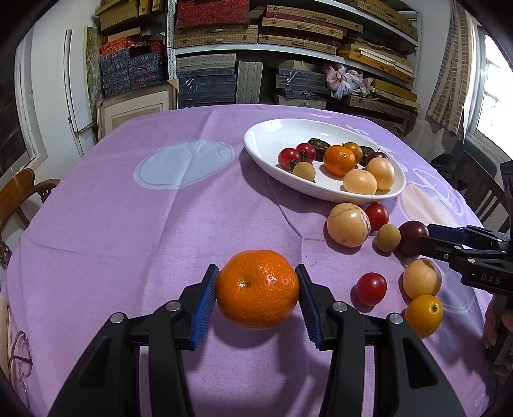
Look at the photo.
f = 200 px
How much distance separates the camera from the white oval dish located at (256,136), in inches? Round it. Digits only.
12
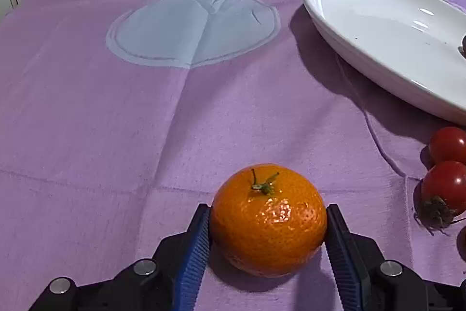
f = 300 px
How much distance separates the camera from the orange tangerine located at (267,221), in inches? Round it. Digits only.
4
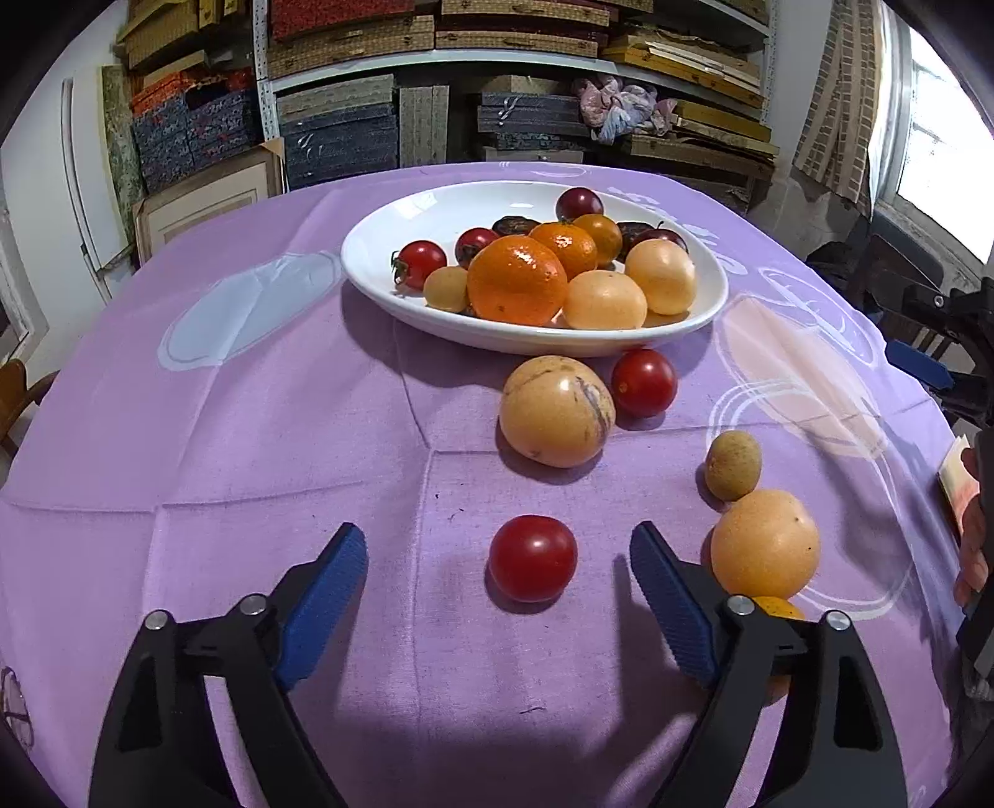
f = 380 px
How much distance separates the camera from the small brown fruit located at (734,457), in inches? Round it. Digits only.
5
